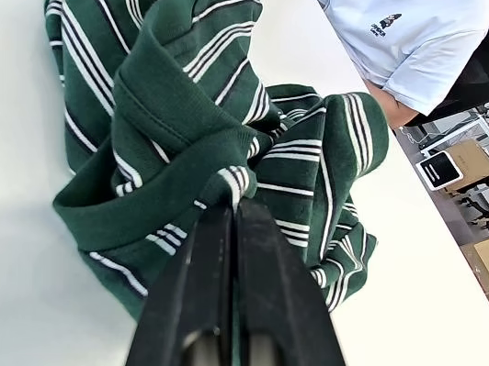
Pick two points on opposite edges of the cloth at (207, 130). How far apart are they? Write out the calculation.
Actual span ≈ 15.4 cm
Opposite edges: (65, 137), (385, 123)
Span in the image = √((385 − 65)² + (137 − 123)²) = 320 px
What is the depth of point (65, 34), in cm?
13.5
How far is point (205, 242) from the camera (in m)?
0.070
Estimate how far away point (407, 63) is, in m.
0.708
